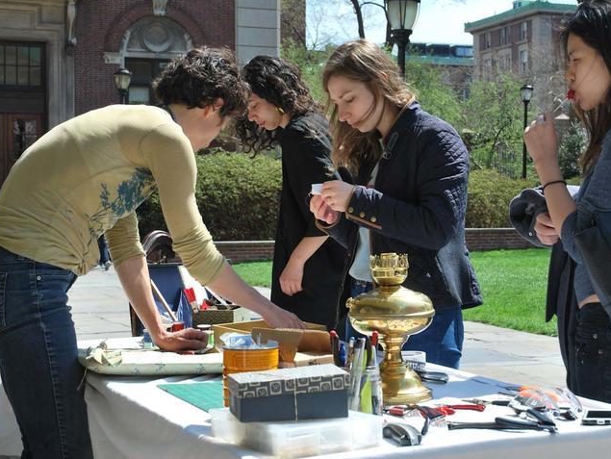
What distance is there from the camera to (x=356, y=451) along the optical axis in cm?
202

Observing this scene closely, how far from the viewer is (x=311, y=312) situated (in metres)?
4.23

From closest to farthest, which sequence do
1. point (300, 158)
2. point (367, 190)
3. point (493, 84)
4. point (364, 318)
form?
point (364, 318)
point (367, 190)
point (300, 158)
point (493, 84)

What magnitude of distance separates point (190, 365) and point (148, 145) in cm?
67

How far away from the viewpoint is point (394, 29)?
14.7 m

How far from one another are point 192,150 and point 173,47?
1016 inches

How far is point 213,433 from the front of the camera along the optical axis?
2149mm

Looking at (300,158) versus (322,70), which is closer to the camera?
(322,70)

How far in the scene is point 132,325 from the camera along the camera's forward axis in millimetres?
4506

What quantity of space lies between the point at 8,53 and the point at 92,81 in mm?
2556

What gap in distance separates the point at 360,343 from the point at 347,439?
1.34 feet

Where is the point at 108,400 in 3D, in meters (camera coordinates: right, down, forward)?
(-0.57, 0.50, 2.77)

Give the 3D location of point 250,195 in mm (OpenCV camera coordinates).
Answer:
(-1128, -694, 19446)

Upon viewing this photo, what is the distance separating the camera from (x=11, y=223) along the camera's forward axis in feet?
9.25

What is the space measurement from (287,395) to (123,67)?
26270 mm

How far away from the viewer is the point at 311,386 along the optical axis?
2.08m

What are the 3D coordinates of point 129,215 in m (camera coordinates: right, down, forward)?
(-0.60, -0.05, 3.25)

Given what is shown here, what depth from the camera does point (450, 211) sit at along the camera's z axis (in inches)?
121

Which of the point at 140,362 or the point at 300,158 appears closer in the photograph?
the point at 140,362

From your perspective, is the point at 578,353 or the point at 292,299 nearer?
the point at 578,353

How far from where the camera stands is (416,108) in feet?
10.9

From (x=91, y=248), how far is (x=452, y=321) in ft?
4.06

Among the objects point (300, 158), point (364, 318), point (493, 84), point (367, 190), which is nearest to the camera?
point (364, 318)
